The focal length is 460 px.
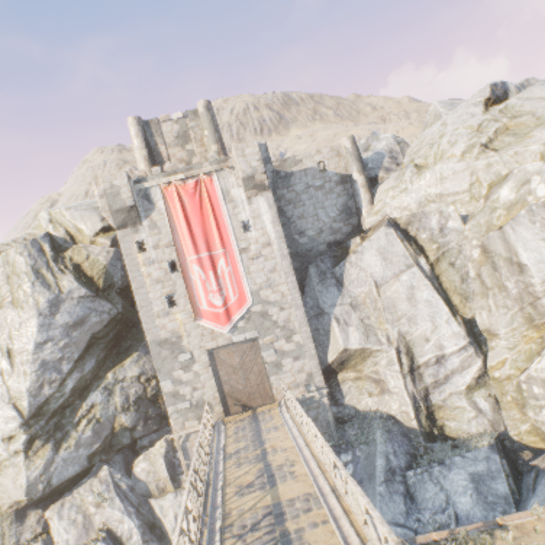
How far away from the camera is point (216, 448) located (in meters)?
20.2

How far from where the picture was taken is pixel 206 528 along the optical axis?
509 inches

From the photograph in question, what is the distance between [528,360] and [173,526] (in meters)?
19.8

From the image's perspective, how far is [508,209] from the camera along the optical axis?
955 inches

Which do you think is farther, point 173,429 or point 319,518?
point 173,429

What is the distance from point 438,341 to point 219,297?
40.1 ft

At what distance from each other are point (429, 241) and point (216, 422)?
634 inches

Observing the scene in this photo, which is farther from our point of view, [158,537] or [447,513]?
[158,537]

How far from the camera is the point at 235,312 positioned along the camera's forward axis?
2629cm

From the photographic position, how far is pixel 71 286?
26.5 m

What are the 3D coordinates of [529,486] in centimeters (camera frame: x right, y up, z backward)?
(1127, -941, -1964)

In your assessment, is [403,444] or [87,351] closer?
[403,444]

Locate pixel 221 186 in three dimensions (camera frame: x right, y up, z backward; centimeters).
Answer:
(-294, 483, -2690)

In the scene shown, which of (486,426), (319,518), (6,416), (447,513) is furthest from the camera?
(6,416)

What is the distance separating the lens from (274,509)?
42.5ft

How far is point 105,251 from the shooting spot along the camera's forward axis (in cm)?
2806

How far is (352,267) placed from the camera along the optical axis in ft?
94.0

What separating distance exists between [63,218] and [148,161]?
21.7ft

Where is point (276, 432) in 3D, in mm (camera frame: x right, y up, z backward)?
(156, -7238, -20361)

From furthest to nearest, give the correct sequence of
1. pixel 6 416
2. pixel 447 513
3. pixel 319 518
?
pixel 6 416
pixel 447 513
pixel 319 518

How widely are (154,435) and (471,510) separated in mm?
17573

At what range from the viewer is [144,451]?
87.6ft

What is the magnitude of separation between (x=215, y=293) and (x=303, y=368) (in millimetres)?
6685
